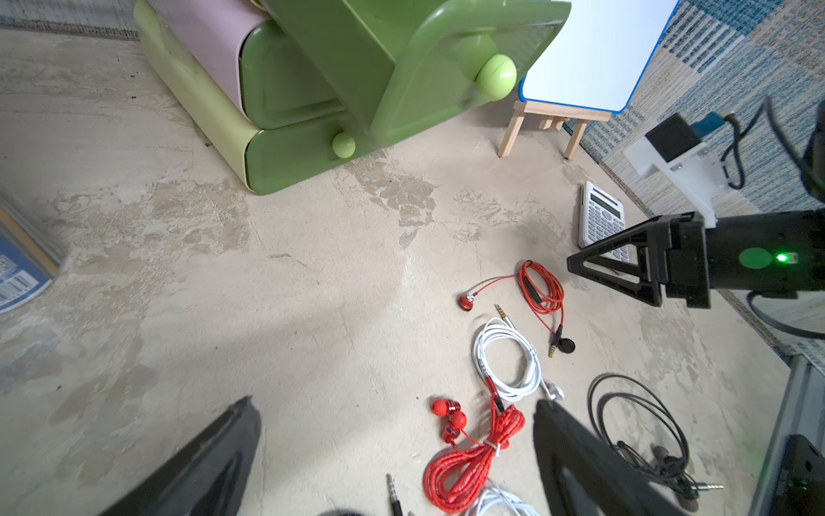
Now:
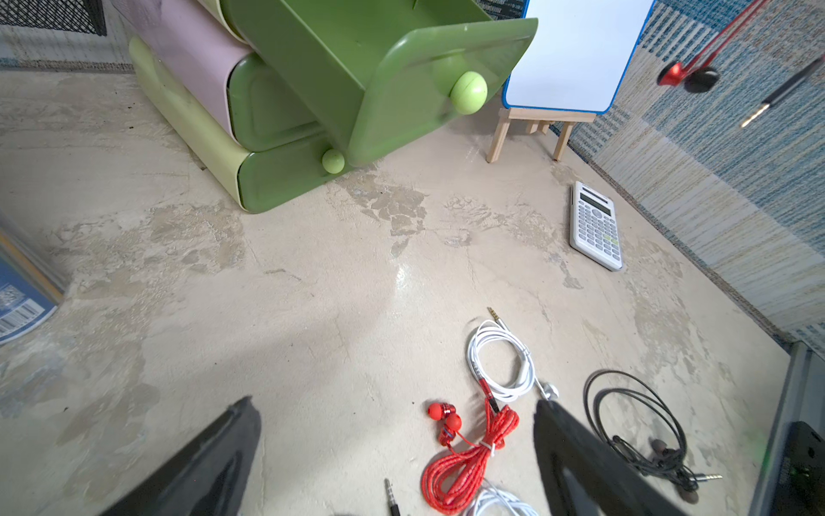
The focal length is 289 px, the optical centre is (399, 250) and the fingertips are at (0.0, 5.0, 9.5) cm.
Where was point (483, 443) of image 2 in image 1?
[488, 443]
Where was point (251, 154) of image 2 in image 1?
[260, 131]
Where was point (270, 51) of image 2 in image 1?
[290, 17]
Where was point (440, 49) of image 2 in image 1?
[476, 24]
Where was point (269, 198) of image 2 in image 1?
[276, 180]
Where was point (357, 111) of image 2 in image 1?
[384, 86]
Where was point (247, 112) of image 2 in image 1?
[259, 86]
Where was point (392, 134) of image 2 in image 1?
[416, 116]
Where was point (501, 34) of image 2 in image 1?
[535, 15]
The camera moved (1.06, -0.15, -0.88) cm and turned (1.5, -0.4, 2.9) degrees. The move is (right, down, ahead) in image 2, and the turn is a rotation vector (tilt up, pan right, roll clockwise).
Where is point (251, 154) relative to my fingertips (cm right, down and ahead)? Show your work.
Match in image 1: (260, 131)
Lens distortion: small
Corrected for the turn = (260, 131) rotated by (-1.5, 0.4, -2.9) degrees = (258, 147)
Parallax in x = 258 - 251 = 7 px, too small to triangulate
Depth ≈ 24.1 cm
Right of the camera ≈ -12.3 cm
Down from the camera ≈ -7.5 cm
From the fingertips = (right, down, depth) - fingertips = (-12.3, -7.5, 24.1) - (0.0, 5.0, 9.5) = (-12.3, -12.5, 14.6) cm
Between the fingers? no
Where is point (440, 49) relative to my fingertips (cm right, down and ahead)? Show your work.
Match in image 1: (476, 24)
Lens distortion: small
Corrected for the turn = (476, 24) rotated by (-1.5, 0.4, -2.9) degrees = (465, 32)
Parallax in x = 465 - 440 = 25 px
Pixels from centre = 465 - 399 = 66 px
Depth = (focal length · move right - pixels from centre · move ahead) / parallax = (289 · 1.06 - 66 · (-0.88)) / 25 = (306.34 - (-58.08)) / 25 = 364.42 / 25 = 14.6 cm
Right of the camera ≈ 2.1 cm
Down from the camera ≈ -9.5 cm
From the fingertips = (right, down, depth) - fingertips = (2.1, -9.5, 14.6) - (0.0, 5.0, 9.5) = (2.1, -14.5, 5.1) cm
Between the fingers? no
